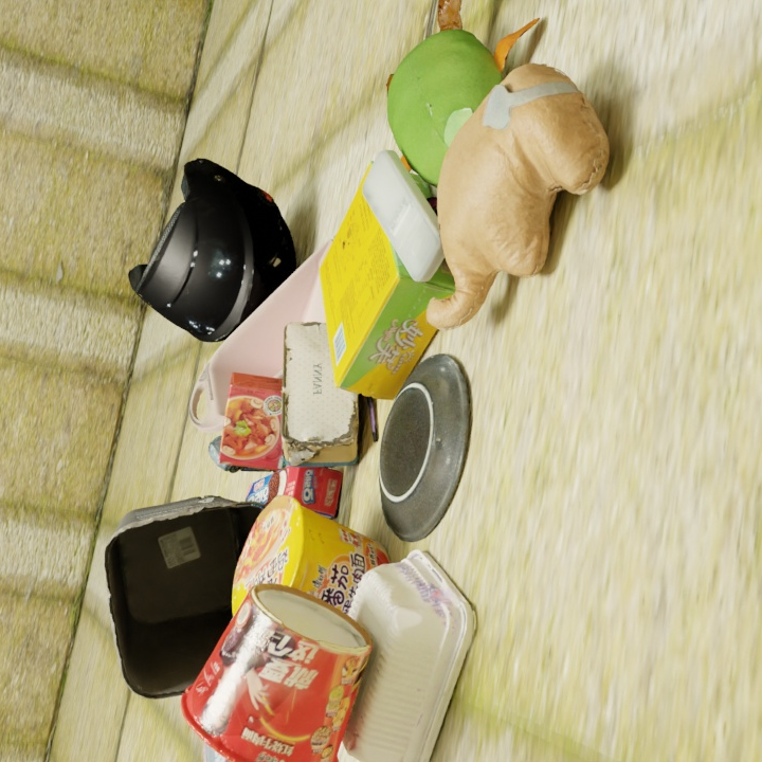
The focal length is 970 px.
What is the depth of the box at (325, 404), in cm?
108.7
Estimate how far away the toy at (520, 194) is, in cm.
78.9
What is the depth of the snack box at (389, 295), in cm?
101.6
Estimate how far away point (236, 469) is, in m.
1.234
